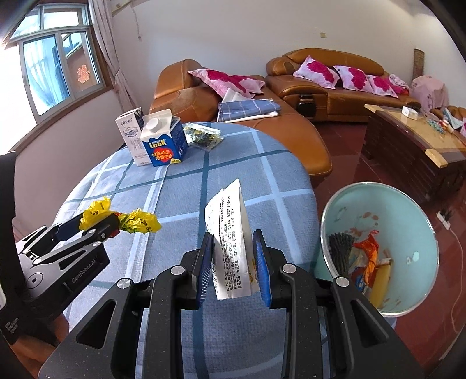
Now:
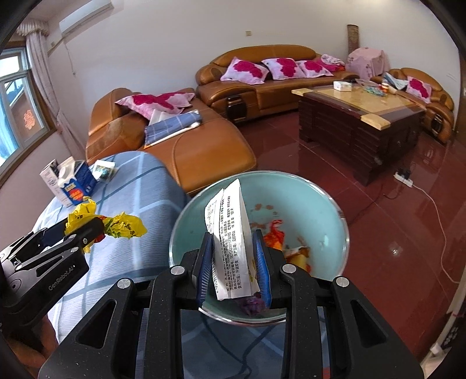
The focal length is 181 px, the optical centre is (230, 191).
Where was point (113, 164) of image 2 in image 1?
[217, 131]
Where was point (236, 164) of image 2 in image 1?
[314, 164]
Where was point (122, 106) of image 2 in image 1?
[194, 77]
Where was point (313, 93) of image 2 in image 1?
[384, 113]
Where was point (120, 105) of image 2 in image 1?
[192, 75]
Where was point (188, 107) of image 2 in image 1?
[260, 94]
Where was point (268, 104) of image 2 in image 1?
[336, 111]
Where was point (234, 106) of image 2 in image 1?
[304, 104]
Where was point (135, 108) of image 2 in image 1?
[208, 82]
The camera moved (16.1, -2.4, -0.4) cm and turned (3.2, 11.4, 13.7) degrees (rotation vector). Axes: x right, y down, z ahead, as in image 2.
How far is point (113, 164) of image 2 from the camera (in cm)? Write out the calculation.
In image 1: (217, 131)
Lens distortion: too large to triangulate
Estimated depth ≈ 37.7 cm
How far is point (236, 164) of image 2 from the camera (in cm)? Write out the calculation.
In image 1: (314, 164)
Lens distortion: too large to triangulate
Estimated depth ≈ 80.6 cm
